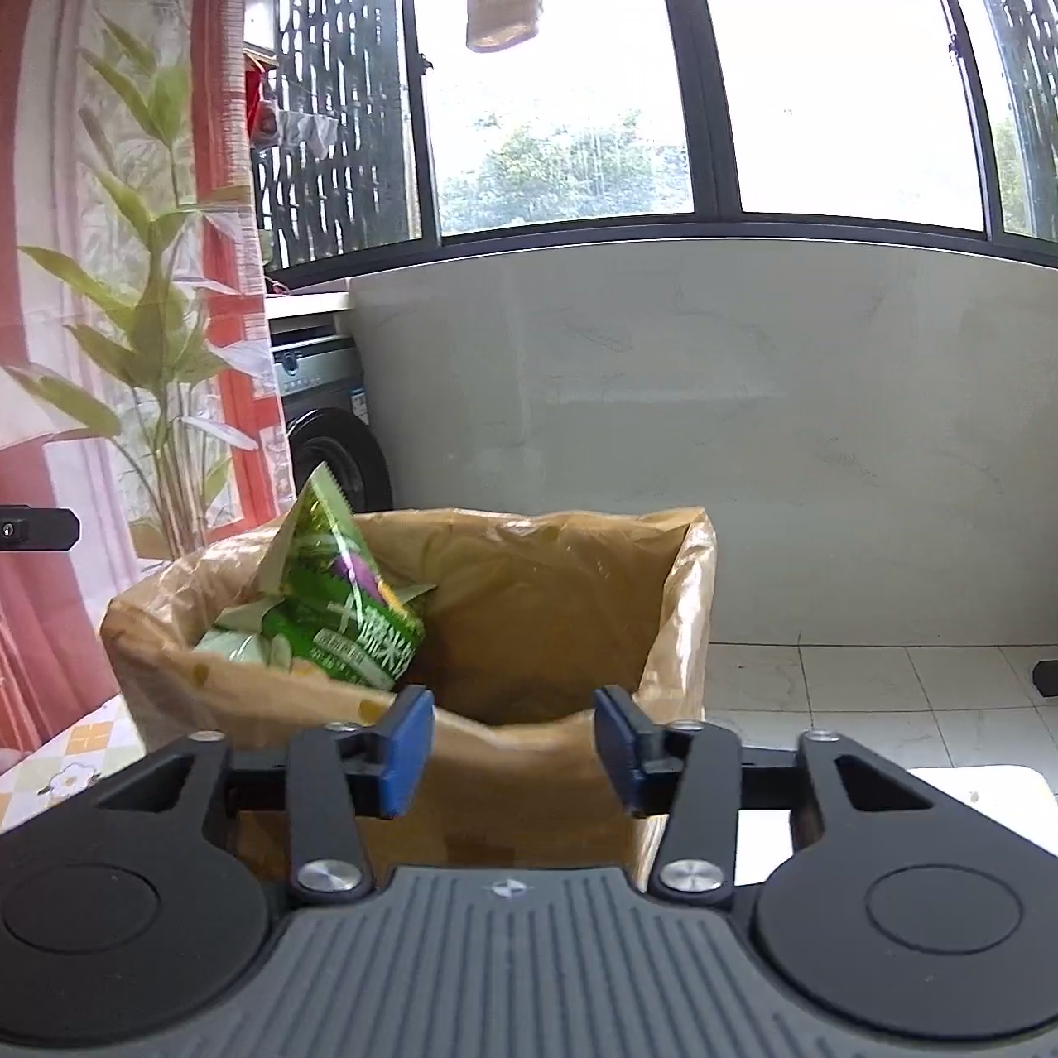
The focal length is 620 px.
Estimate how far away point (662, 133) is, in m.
1.203
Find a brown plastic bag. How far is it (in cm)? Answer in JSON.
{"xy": [544, 611], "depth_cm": 37.9}
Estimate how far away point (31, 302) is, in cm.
47.2
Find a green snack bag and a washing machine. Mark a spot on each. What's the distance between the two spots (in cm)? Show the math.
Green snack bag: pixel (341, 618), depth ≈ 31.6 cm
Washing machine: pixel (318, 372), depth ≈ 130.3 cm
Offset in the image plane ≈ 55.3 cm
Depth offset = 130.3 - 31.6 = 98.7 cm
Distance = √(offset in the image plane² + depth offset²) = √(55.3² + 98.7²) = 113.1 cm
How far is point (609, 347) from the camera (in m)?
1.308
